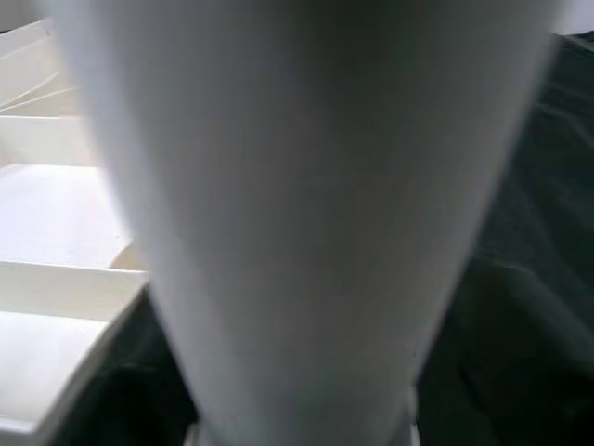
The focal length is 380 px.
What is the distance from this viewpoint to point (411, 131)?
5.0cm

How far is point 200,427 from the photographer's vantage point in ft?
0.22

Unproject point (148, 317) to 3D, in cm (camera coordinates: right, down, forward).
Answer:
(-2.6, 1.7, 6.5)

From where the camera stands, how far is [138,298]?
7.0cm

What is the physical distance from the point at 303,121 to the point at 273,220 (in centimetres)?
1.4

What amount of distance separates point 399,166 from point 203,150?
0.03m

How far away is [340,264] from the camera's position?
5.2cm

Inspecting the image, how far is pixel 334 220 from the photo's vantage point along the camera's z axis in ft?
0.16

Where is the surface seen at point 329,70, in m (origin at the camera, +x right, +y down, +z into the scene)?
(0.004, -0.017, 0.043)

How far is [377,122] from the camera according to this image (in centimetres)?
4.6

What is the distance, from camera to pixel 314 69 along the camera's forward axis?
43mm

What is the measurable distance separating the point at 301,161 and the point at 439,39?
22 mm

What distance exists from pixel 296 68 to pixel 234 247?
2.6cm

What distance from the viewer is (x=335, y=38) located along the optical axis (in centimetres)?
4.2

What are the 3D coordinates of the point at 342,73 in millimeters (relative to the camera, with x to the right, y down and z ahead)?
(5, -17, 43)

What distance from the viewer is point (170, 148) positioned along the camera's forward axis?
5.2 centimetres
